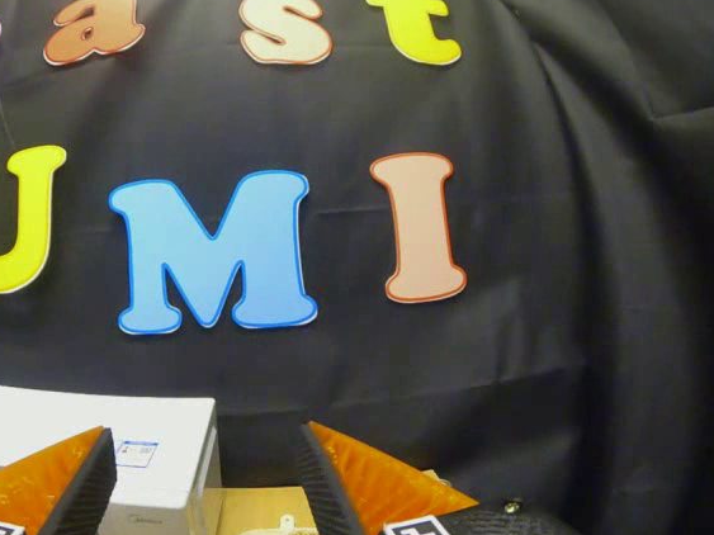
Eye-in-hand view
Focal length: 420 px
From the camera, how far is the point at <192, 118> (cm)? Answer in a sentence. In camera coordinates, the point at <192, 118> has a depth of 61.3 cm.
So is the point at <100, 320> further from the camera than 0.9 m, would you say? nope
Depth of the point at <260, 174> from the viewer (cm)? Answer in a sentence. Measured from the camera, the point at <260, 174> is 64.1 cm away.
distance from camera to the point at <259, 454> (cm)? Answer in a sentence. Measured from the camera, the point at <259, 454> is 63.3 cm away.
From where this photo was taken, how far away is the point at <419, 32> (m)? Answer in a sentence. Measured from the camera, the point at <419, 32> is 0.744 m away.
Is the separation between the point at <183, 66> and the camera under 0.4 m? nope
